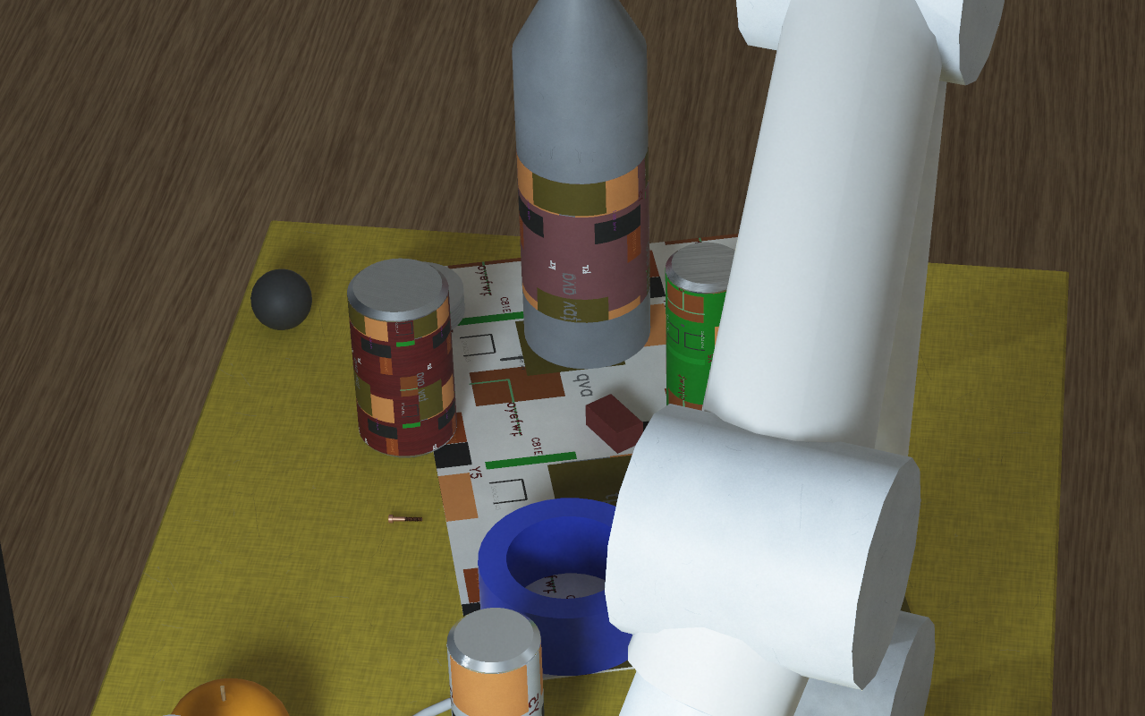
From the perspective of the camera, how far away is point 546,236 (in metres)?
2.163

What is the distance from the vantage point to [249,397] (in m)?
2.211

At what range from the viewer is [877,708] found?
177.1 cm

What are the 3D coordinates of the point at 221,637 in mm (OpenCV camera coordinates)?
(-219, 175, 2024)

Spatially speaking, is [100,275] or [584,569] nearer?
[584,569]

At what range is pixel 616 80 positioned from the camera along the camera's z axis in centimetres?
208.5

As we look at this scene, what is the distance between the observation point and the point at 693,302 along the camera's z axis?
208.0cm

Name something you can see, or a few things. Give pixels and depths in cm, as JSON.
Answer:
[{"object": "can", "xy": [402, 357], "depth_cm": 209.6}, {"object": "ball", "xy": [281, 299], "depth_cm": 224.0}]

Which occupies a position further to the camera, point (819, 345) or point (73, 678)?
point (73, 678)

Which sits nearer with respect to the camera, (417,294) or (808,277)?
(808,277)

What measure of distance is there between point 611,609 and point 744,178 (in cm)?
262.2

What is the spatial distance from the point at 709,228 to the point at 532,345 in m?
1.736

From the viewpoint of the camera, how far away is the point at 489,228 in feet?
13.016

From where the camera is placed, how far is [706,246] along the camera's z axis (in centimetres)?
210.5

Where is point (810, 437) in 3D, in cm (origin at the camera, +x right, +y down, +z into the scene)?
(10.6, 3.5, 144.1)

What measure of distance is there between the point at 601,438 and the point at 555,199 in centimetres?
16.4

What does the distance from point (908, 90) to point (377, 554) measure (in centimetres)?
65.6

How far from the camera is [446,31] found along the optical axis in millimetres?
4319
